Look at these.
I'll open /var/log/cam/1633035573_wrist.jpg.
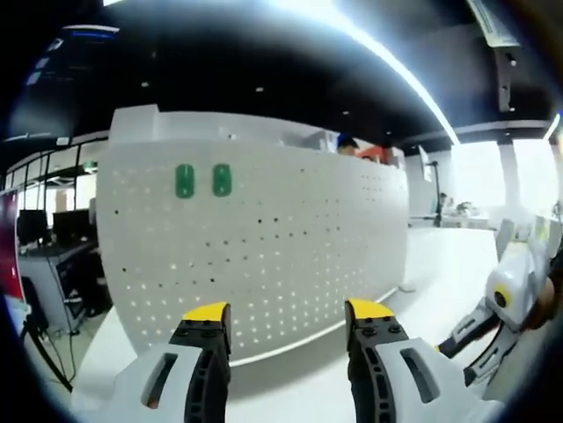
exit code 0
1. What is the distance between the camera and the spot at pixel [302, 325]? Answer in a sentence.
Relative to the camera, the spot at pixel [302, 325] sits at a depth of 12.2 inches.
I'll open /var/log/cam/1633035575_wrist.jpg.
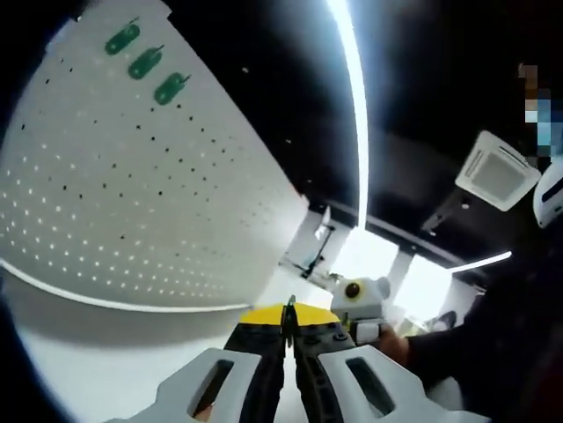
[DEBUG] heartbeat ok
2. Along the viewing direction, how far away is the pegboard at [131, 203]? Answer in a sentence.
From the viewpoint of this photo, the pegboard at [131, 203] is 6.9 inches away.
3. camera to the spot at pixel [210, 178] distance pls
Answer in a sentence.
The depth of the spot at pixel [210, 178] is 10.4 inches.
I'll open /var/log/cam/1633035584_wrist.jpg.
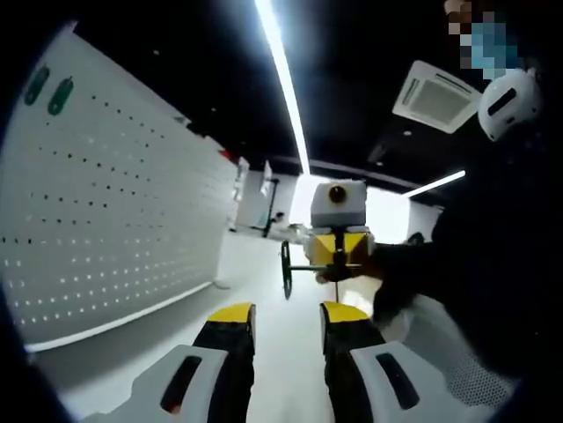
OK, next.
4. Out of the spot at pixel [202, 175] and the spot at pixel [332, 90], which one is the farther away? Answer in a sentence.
Ranking the spot at pixel [202, 175] and the spot at pixel [332, 90] by depth, the farther comes out as the spot at pixel [332, 90].
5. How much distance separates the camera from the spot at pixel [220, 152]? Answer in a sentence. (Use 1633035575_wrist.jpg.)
The z-distance from the camera to the spot at pixel [220, 152] is 10.2 inches.
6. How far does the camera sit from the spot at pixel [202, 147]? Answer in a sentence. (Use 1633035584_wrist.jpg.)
The depth of the spot at pixel [202, 147] is 14.4 inches.
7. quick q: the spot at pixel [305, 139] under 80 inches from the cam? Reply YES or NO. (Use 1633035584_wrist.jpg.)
NO
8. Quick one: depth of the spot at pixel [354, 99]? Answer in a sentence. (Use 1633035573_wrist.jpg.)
Measured from the camera, the spot at pixel [354, 99] is 97.5 inches away.
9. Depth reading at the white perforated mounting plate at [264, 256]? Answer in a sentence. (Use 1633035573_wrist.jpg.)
The white perforated mounting plate at [264, 256] appears at a camera distance of 10.7 inches.
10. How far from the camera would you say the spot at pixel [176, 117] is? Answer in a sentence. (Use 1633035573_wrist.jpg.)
The spot at pixel [176, 117] sits 84.8 inches from the camera.
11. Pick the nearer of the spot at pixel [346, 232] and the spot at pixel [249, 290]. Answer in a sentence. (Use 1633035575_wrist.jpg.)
Between the spot at pixel [346, 232] and the spot at pixel [249, 290], the one more in the foreground is the spot at pixel [249, 290].
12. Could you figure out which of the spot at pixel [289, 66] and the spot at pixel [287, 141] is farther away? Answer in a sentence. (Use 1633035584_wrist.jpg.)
Ranking the spot at pixel [289, 66] and the spot at pixel [287, 141] by depth, the farther comes out as the spot at pixel [287, 141].
